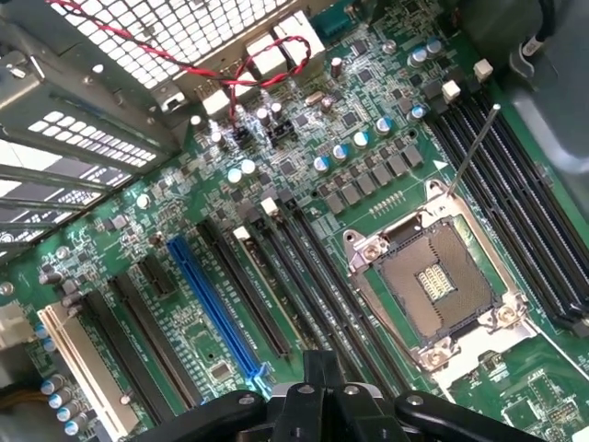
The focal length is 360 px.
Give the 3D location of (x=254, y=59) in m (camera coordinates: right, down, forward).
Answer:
(-0.020, -0.085, 0.185)

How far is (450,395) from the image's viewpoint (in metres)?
0.209

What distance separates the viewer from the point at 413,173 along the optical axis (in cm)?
21.0

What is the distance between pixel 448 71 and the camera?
208 millimetres

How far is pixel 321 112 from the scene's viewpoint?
212 millimetres

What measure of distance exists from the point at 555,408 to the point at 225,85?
10.36 inches

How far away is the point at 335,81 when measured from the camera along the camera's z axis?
0.695 feet

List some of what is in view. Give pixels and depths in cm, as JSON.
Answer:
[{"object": "CPU socket", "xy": [441, 281], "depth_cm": 20.9}]

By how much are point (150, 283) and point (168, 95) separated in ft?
0.340

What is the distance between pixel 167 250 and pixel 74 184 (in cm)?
6.1

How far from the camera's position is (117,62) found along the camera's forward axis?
0.147m

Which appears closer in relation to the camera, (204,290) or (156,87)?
(156,87)

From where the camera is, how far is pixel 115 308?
217 mm

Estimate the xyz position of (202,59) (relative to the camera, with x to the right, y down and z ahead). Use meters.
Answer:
(-0.045, -0.082, 0.178)

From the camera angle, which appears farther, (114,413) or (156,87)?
(114,413)

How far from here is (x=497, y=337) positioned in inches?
7.84

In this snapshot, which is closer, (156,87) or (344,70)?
(156,87)

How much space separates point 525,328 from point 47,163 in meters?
0.247
